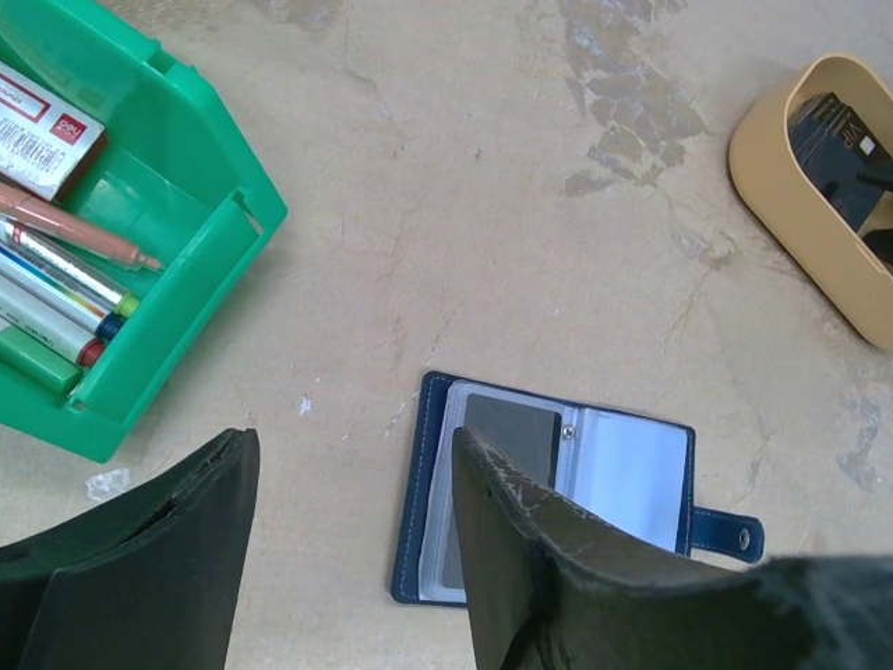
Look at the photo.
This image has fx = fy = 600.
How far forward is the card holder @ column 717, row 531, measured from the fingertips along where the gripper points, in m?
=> Approx. 0.05 meters.
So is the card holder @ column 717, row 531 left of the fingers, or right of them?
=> The card holder @ column 717, row 531? right.
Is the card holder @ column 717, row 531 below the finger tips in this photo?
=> Yes.
